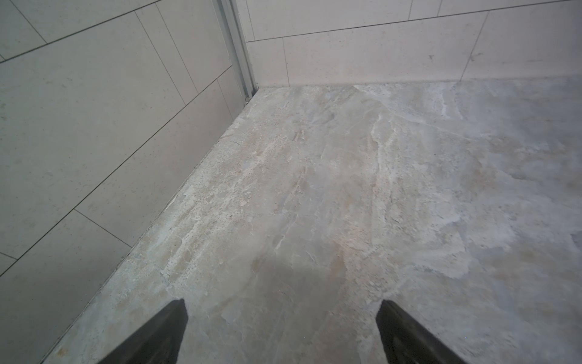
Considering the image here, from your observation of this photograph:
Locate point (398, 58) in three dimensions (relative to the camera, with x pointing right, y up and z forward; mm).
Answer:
(205, 220, 353)

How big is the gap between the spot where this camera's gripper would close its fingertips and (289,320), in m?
0.079

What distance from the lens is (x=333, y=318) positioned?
0.156 metres

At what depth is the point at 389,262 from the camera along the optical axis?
0.566ft

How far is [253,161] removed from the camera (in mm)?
292

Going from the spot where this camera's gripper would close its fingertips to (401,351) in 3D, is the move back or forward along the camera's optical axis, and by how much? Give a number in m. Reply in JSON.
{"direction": "back", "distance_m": 0.018}

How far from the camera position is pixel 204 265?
0.205 metres

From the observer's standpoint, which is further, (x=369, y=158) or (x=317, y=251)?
(x=369, y=158)

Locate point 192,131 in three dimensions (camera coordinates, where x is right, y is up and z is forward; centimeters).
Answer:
(-16.1, 10.6, 37.0)

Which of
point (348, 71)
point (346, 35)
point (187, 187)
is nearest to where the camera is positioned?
point (187, 187)

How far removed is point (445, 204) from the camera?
0.638 feet

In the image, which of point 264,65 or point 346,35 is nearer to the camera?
point 346,35

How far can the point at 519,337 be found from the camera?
5.11 inches

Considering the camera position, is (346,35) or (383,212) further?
(346,35)

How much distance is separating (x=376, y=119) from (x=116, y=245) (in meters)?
0.402

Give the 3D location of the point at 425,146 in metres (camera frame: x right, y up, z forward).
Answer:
(0.175, 0.053, 0.246)

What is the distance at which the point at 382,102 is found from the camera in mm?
320

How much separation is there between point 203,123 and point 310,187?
0.866ft

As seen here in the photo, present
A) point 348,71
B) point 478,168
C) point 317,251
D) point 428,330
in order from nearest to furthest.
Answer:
point 428,330, point 317,251, point 478,168, point 348,71

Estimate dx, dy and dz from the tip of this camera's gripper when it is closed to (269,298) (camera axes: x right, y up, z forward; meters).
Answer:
(-0.009, -0.033, 0.079)

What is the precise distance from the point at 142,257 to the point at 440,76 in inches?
20.18

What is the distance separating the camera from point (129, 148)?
0.279m

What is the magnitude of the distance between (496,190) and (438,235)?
7.8 centimetres

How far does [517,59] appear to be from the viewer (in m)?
0.304

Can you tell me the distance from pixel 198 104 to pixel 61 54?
0.589 ft

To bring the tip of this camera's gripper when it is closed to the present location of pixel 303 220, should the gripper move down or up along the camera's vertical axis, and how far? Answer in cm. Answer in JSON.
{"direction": "up", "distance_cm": 2.4}

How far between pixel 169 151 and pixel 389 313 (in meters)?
0.355
